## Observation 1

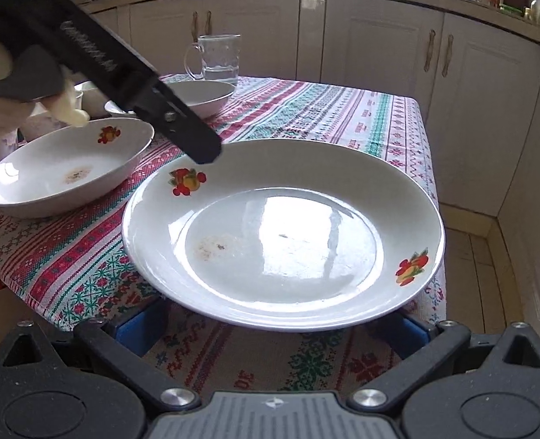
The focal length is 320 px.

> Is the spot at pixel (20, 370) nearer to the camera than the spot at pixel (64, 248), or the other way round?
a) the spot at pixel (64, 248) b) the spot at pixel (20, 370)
b) the spot at pixel (20, 370)
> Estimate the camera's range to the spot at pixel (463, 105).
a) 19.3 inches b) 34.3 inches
b) 34.3 inches
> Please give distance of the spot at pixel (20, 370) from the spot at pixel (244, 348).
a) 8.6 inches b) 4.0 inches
b) 4.0 inches
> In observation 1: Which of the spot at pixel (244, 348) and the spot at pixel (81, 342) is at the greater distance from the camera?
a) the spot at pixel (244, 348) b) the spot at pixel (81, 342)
a) the spot at pixel (244, 348)
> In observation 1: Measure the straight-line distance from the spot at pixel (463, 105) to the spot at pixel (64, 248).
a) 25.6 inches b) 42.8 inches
b) 42.8 inches
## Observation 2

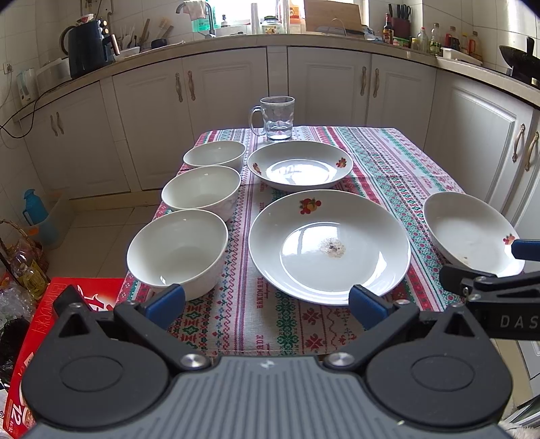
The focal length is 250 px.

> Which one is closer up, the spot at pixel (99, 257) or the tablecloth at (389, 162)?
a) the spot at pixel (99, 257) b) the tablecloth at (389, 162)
b) the tablecloth at (389, 162)
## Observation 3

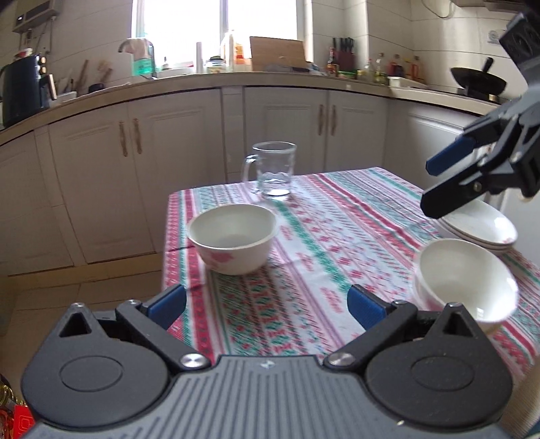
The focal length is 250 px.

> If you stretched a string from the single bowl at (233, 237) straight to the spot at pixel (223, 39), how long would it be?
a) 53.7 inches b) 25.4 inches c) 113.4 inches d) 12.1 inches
a) 53.7 inches
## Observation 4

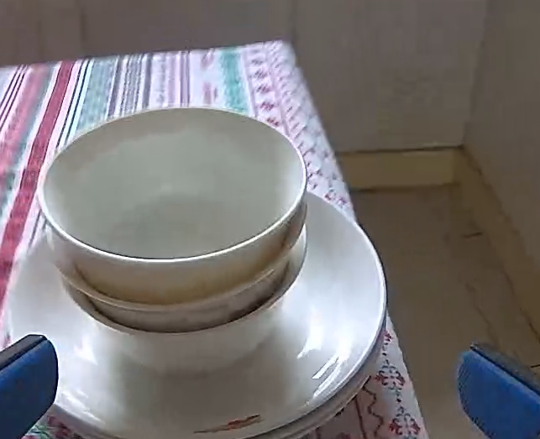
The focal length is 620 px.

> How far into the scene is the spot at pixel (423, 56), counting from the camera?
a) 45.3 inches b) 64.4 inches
a) 45.3 inches
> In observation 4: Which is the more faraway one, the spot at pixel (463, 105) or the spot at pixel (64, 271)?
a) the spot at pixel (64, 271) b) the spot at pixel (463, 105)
b) the spot at pixel (463, 105)
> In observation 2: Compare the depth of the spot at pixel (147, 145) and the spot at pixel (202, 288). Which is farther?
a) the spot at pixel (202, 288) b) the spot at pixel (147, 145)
b) the spot at pixel (147, 145)
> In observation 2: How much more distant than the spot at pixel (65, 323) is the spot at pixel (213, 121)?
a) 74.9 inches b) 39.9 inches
b) 39.9 inches
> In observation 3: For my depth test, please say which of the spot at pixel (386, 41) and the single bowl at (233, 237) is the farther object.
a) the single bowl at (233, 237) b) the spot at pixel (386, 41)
b) the spot at pixel (386, 41)
